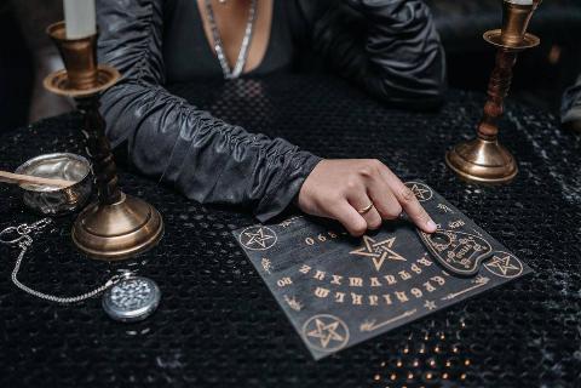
In this image, the depth of the brass candlestick at pixel (x=111, y=206) is roughly 85 cm.
Judging true size, the larger of the candlestick base at pixel (x=118, y=228) and the ouija board at pixel (x=374, y=272) is the ouija board.
The maximum extent of the brass candlestick at pixel (x=111, y=206) is roughly 25 cm.
